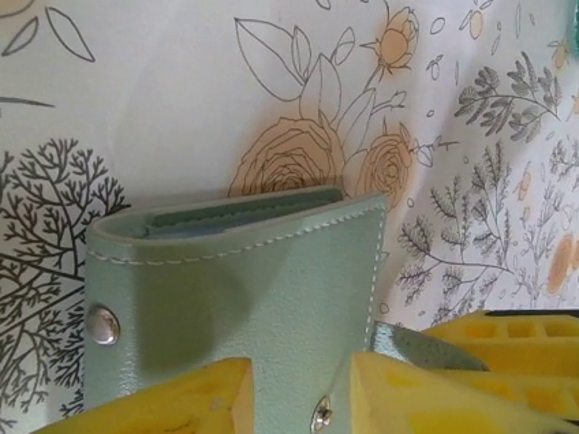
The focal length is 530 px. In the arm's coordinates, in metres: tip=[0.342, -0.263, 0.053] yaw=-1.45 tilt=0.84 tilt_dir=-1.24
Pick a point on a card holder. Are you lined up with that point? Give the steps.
Card holder: pixel (249, 295)
Going straight down, the gripper lands at: (245, 348)
Error right in the image ≈ 0.001 m
Error up in the image ≈ 0.012 m
Image right, in the arm's axes = (cos(yaw), sin(yaw)) = (cos(-1.45), sin(-1.45)) = (0.121, -0.993)
Image up, in the arm's axes = (-sin(yaw), cos(yaw)) = (0.993, 0.121)
Move = error right * image right + error up * image up = 0.001 * (0.121, -0.993) + 0.012 * (0.993, 0.121) = (0.012, 0.000) m
New position = tip + move = (0.342, -0.263) + (0.012, 0.000) = (0.354, -0.263) m
Length of the move = sqrt(0.012^2 + 0.000^2) = 0.012 m
Lined up (within 0.02 m)? 0.012 < 0.02, so yes
